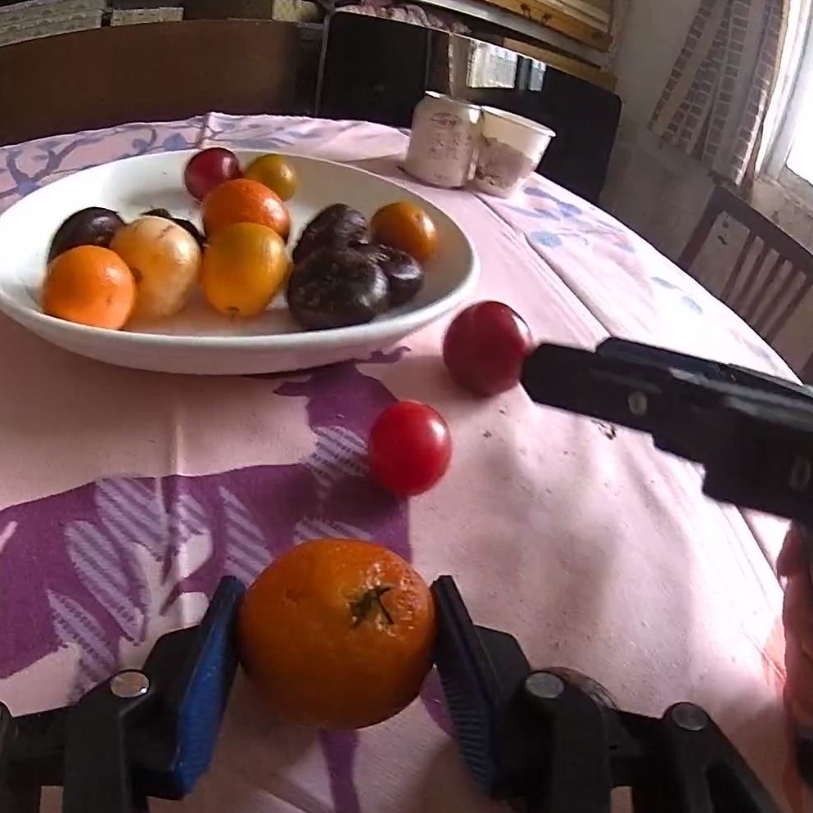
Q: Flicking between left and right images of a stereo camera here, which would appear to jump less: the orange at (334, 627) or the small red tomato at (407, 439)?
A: the small red tomato
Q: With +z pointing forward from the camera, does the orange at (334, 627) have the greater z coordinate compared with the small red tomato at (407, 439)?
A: no
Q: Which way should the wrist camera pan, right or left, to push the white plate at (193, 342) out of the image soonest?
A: right
